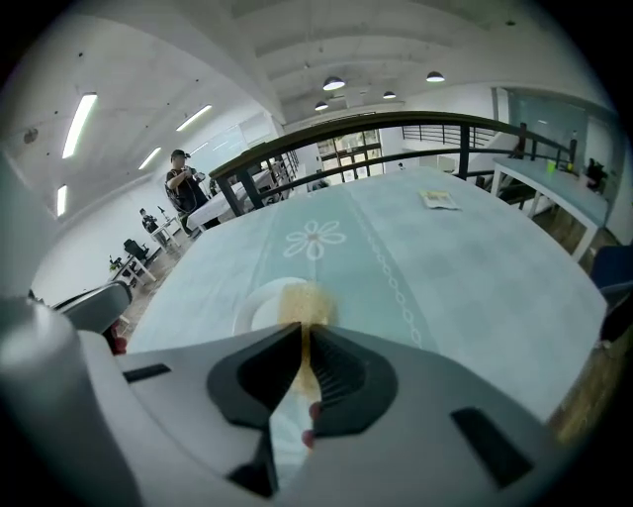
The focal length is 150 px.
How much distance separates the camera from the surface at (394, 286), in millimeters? 200 mm.
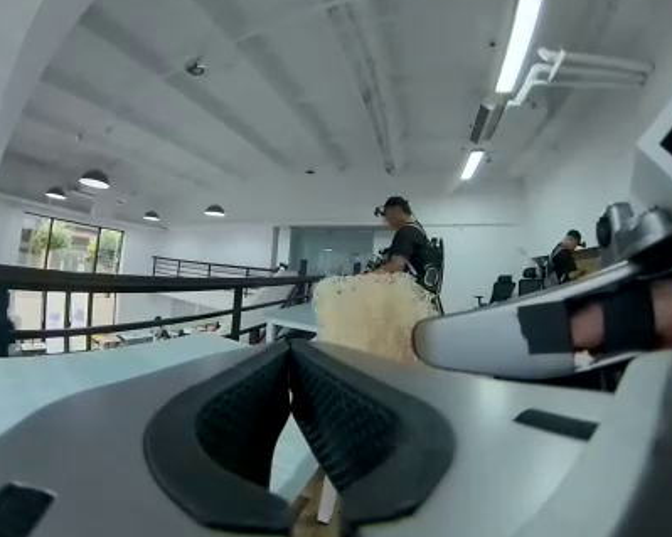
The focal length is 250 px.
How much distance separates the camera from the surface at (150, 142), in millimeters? 3703 mm.
